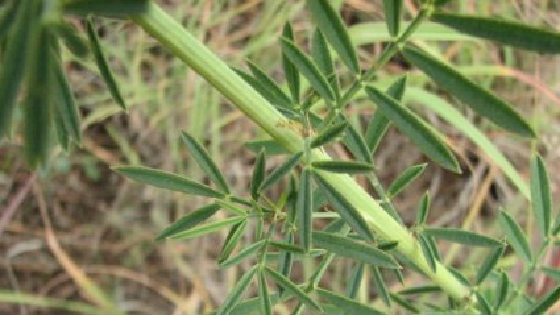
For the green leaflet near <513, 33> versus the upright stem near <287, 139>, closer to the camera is the green leaflet.
